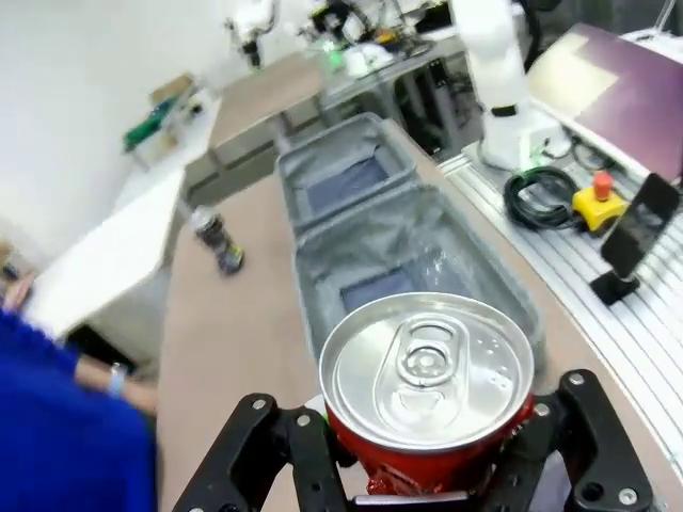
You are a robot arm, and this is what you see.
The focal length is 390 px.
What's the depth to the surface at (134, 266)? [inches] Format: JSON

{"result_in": 36.9}

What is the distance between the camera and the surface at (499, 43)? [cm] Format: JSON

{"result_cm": 55.5}

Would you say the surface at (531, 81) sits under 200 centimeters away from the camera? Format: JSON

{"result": true}

